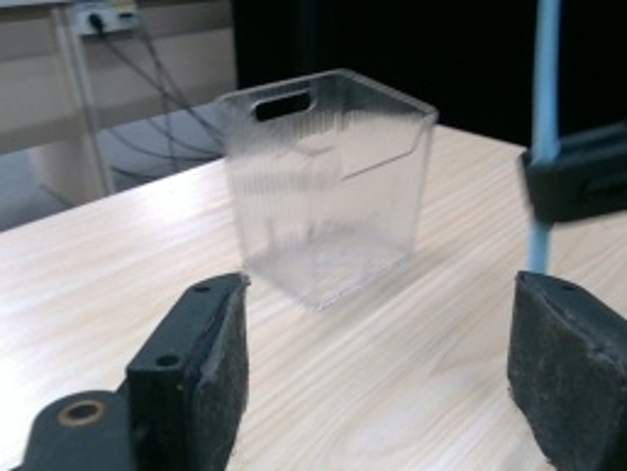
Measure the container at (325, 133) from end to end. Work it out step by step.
Actual size: about 14.9 cm
Opposite edges: (321, 75), (353, 290)
Apparent size = sqrt((353 - 321)^2 + (290 - 75)^2) = 217 px
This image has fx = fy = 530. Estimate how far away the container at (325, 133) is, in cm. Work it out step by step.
Distance from the camera = focal length * actual size / apparent size = 530 * 14.9 / 217 = 36.4 cm
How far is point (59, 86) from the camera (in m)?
1.401
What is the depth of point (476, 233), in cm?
41.6
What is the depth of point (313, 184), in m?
0.278
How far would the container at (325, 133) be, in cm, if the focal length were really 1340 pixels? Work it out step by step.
Distance from the camera = focal length * actual size / apparent size = 1340 * 14.9 / 217 = 92.0 cm
